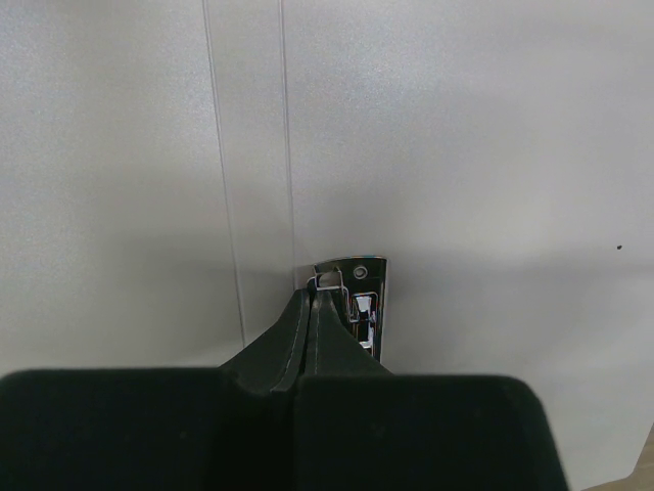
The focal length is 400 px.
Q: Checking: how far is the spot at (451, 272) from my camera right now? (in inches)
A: 6.5 inches
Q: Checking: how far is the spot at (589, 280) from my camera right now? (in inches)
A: 7.5 inches
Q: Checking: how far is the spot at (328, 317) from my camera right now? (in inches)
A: 4.5 inches
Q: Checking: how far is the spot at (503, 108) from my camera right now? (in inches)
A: 5.7 inches
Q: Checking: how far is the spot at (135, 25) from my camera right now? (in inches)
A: 4.1 inches
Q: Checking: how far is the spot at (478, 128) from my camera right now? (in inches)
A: 5.6 inches
